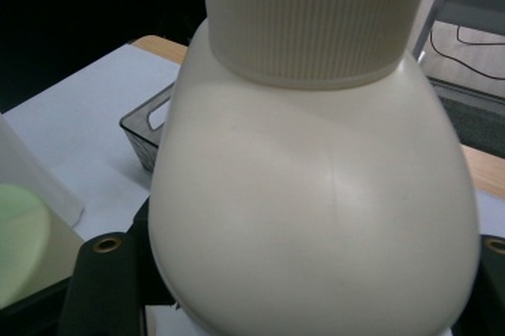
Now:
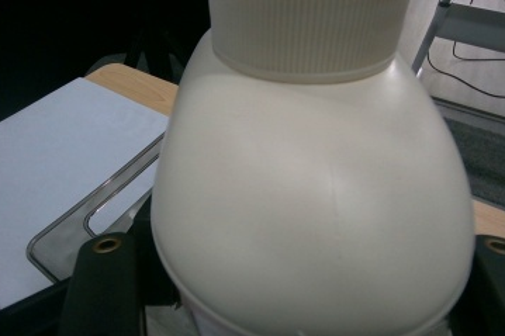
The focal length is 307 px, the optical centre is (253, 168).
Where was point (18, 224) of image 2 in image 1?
[97, 132]
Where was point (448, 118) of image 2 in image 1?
[446, 99]
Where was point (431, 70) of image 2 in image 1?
[433, 54]
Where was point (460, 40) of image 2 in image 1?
[462, 24]
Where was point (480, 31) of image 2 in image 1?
[478, 15]
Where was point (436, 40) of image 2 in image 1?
[440, 24]
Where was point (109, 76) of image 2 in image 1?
[147, 44]
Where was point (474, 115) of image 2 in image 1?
[472, 96]
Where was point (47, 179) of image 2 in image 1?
[112, 108]
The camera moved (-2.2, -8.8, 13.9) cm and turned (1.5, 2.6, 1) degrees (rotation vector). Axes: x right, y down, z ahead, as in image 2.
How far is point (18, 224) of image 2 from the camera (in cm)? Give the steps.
Match in image 1: (97, 132)
Lens distortion: small
With the camera's turn undone = (97, 132) rotated by (-1.5, -2.6, -1) degrees = (79, 142)
Shift in y = 142 - 224 = -82 px
Pixels from centre = 142 - 168 = -26 px
Depth = (focal length · move down - pixels from centre · move ahead) / shift = (307 · (-8.8) - (-26) · 13.9) / (-82) = (-2701.6 - (-361.4)) / (-82) = -2340.2 / (-82) = 28.5 cm
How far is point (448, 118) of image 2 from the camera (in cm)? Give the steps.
Match in image 1: (446, 99)
Lens distortion: small
With the camera's turn undone = (446, 99) rotated by (-1.5, -2.6, -1) degrees = (425, 106)
Shift in x = 425 - 448 = -23 px
Pixels from centre = 425 - 253 = 172 px
Depth = (focal length · move right - pixels from centre · move ahead) / shift = (307 · (-2.2) - 172 · 13.9) / (-23) = (-675.4 - 2390.8) / (-23) = -3066.2 / (-23) = 133.3 cm
